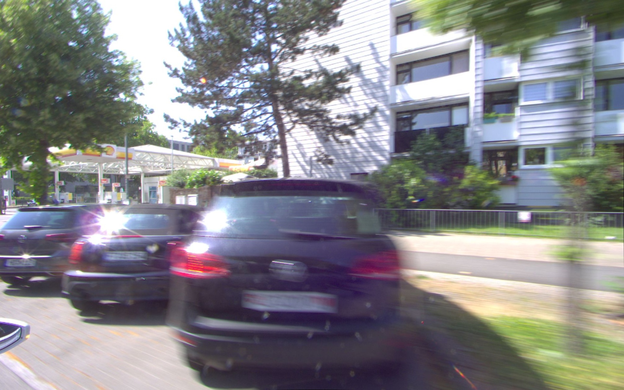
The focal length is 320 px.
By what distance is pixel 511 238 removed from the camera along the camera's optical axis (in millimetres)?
9823

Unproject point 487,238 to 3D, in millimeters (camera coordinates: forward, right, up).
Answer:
(10024, 5519, -1136)

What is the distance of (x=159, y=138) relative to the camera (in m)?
56.3

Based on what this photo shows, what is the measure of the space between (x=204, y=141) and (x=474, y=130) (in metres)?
11.9

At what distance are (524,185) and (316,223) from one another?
47.6 ft

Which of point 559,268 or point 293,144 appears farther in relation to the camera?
point 293,144

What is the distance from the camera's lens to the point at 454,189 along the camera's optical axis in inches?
520

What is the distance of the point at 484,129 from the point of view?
14312 mm

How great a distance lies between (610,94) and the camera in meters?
2.67

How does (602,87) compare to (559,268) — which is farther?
(559,268)

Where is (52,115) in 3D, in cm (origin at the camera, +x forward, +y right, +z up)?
(735, -598, 189)

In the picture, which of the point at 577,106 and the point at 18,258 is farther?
the point at 18,258

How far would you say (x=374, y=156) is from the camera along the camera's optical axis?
18.3 metres

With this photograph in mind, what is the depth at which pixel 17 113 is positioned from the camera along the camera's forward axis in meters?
7.16

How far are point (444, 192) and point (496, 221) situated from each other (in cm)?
283

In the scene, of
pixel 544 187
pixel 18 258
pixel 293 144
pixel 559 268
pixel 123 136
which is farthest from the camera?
pixel 293 144

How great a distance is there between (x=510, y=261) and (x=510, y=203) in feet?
27.2

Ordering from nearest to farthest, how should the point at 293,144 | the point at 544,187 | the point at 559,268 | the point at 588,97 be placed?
the point at 588,97
the point at 559,268
the point at 544,187
the point at 293,144

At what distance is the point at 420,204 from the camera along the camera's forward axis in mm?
12191

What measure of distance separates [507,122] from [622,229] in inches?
220

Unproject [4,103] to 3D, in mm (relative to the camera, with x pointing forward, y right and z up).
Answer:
(7636, -7376, 2244)

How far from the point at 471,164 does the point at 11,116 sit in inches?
601

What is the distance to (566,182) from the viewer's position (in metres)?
12.8
